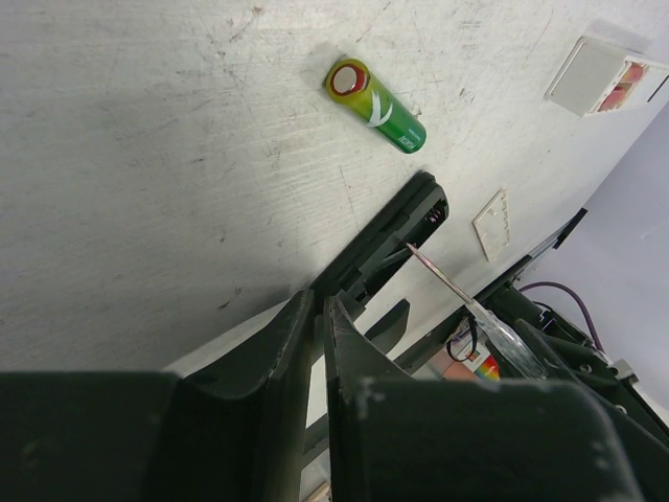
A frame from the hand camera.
viewer distance to the surface at column 313, row 44 (mm) ... 85
range to the surface at column 387, row 154 (mm) ... 134
viewer distance to the surface at column 156, row 76 (mm) ... 67
